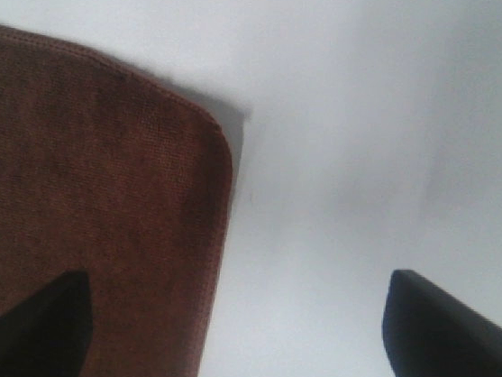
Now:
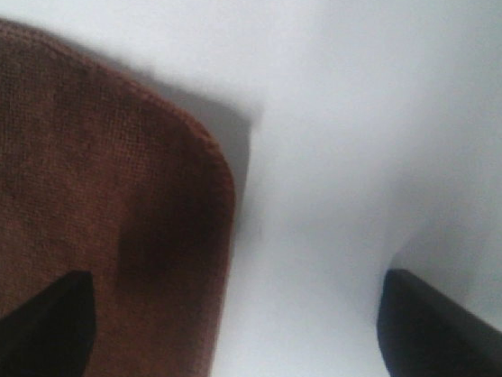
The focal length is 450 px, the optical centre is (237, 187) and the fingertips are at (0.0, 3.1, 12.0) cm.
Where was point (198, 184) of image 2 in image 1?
[205, 160]
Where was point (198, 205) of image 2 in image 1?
[205, 176]
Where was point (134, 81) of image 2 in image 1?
[159, 84]
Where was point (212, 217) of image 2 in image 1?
[214, 187]
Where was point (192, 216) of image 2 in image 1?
[200, 184]
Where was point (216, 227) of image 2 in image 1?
[217, 195]
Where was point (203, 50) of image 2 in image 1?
[210, 61]
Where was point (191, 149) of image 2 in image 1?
[200, 134]
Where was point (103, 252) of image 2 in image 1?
[128, 217]
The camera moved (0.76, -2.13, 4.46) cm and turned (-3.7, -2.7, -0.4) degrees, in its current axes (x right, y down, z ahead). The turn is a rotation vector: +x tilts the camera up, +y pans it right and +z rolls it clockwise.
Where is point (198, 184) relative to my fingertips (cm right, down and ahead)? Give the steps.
Same point in image 1: (205, 160)
Lens distortion: small
With the camera's turn undone = (205, 160) rotated by (3.7, 2.7, 0.4) degrees = (226, 131)
Parallax in y = 131 - 184 = -53 px
Pixels from centre = 131 - 187 = -56 px
Depth = (focal length * move down - pixels from centre * move ahead) / parallax = (450 * (-2.13) - (-56) * 4.46) / (-53) = (-958.5 - (-249.76)) / (-53) = -708.74 / (-53) = 13.4 cm
Right of the camera = (x - centre x) * depth / focal length = (198 - 237) * 13.4 / 450 = -1.2 cm
Down from the camera = (y - centre y) * depth / focal length = (184 - 187) * 13.4 / 450 = -0.1 cm
From the fingertips = (right, down, depth) - fingertips = (-1.2, -0.1, 13.4) - (0.0, 3.1, 12.0) = (-1.2, -3.2, 1.4) cm
Between the fingers? no
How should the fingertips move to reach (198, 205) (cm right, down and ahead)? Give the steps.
Same point in image 1: (205, 176)
Lens distortion: small
With the camera's turn undone = (205, 176) rotated by (3.7, 2.7, 0.4) degrees = (226, 147)
Parallax in y = 147 - 205 = -58 px
Pixels from centre = 147 - 187 = -40 px
Depth = (focal length * move down - pixels from centre * move ahead) / parallax = (450 * (-2.13) - (-40) * 4.46) / (-58) = (-958.5 - (-178.4)) / (-58) = -780.1 / (-58) = 13.5 cm
Right of the camera = (x - centre x) * depth / focal length = (198 - 237) * 13.5 / 450 = -1.2 cm
Down from the camera = (y - centre y) * depth / focal length = (205 - 187) * 13.5 / 450 = 0.5 cm
From the fingertips = (right, down, depth) - fingertips = (-1.2, 0.5, 13.5) - (0.0, 3.1, 12.0) = (-1.2, -2.6, 1.5) cm
Between the fingers? no
